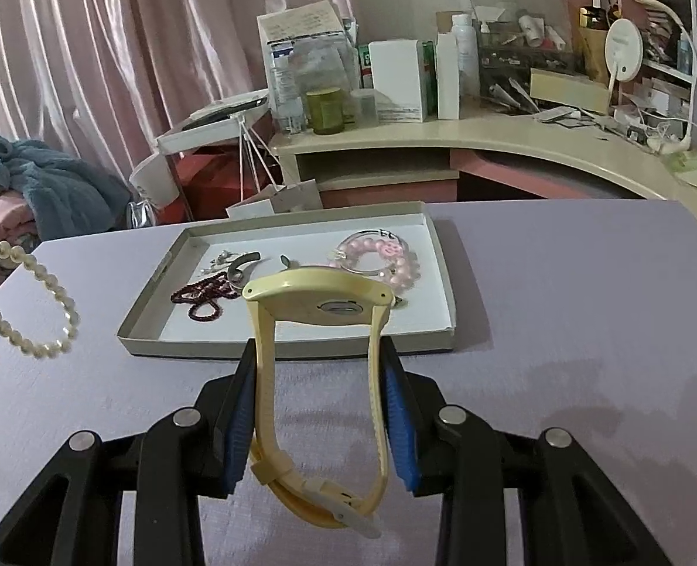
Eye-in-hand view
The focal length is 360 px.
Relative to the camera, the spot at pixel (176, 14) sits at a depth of 777 mm.
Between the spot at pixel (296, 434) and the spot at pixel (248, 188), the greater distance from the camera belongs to the spot at pixel (248, 188).
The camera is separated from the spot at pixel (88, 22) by 687 mm.
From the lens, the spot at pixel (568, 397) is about 217 mm away.
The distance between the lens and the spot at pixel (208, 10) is 742 mm.
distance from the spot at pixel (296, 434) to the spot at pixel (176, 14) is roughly 1168 mm
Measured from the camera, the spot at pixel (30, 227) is 747 mm away.
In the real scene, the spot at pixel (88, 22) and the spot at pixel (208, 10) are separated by 438 mm, point to point.
